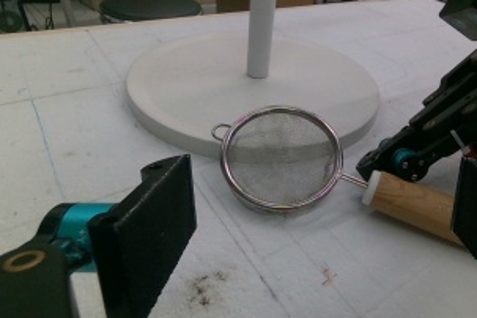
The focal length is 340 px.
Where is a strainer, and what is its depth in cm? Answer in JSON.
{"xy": [281, 156], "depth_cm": 21.6}
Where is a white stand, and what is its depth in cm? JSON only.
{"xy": [192, 90], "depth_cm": 26.5}
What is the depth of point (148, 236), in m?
0.072
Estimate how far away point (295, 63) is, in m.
0.321
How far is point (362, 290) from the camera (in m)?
0.160
